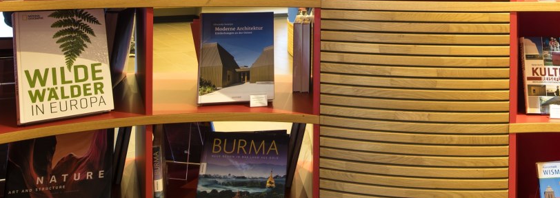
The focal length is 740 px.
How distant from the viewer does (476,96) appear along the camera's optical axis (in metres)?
2.90

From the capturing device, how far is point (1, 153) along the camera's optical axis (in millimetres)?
3697

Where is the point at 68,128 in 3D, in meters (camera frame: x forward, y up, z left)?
(3.07, -0.11, 0.81)

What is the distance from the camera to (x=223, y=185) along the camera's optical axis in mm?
3402

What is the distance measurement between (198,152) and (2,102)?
89 cm

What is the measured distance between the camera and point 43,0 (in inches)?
115

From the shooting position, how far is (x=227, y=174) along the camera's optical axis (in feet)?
11.2

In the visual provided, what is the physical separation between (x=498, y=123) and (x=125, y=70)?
1.77 meters

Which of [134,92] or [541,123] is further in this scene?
[134,92]

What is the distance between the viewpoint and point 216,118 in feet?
10.5

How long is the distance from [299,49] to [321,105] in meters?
0.47

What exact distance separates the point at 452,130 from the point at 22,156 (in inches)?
69.0

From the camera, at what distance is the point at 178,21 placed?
389cm

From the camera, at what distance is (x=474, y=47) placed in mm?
2869

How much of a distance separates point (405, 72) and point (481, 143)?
417 millimetres

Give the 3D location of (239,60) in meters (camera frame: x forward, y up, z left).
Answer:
(3.30, 0.17, 0.17)

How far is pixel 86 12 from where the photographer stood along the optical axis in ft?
10.4

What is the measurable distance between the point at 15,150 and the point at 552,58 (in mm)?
2275

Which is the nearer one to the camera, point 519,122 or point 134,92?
point 519,122

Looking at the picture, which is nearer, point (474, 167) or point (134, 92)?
point (474, 167)

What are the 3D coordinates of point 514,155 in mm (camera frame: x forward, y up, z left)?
(2939, -233, -954)
